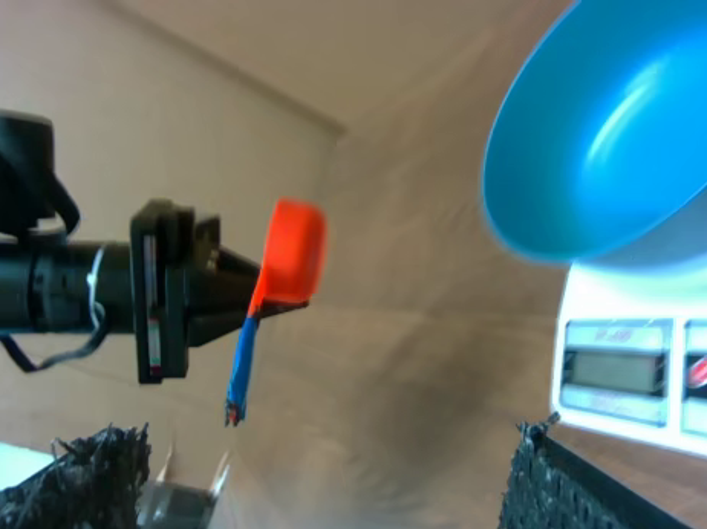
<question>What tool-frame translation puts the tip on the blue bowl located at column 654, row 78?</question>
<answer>Right: 7.1 inches, then up: 2.2 inches, then forward: 9.0 inches.</answer>
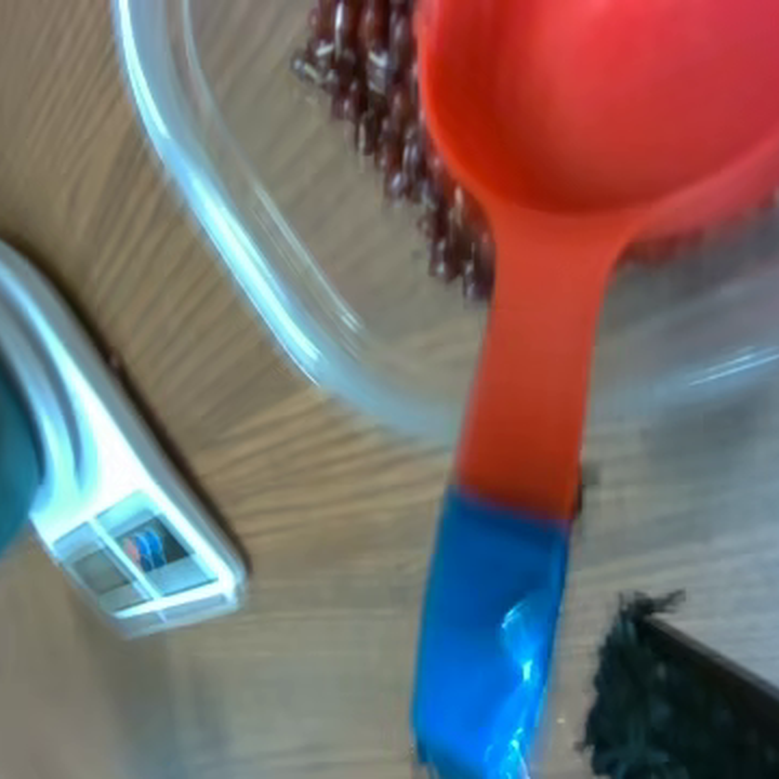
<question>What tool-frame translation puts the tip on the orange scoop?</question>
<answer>Right: 2.0 inches, then up: 2.5 inches, then forward: 1.8 inches.</answer>
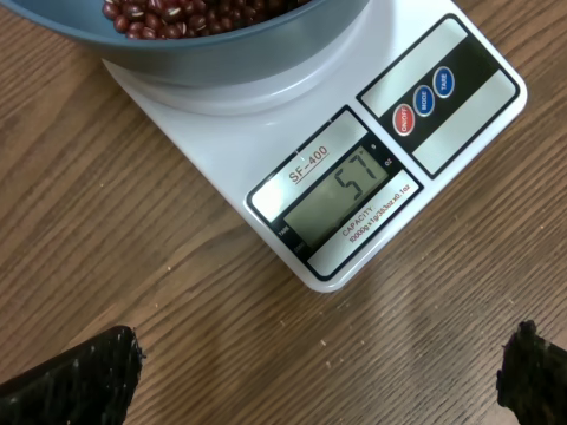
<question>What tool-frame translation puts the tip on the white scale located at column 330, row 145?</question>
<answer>Right: 0.1 inches, then up: 0.8 inches, then forward: 4.3 inches.</answer>
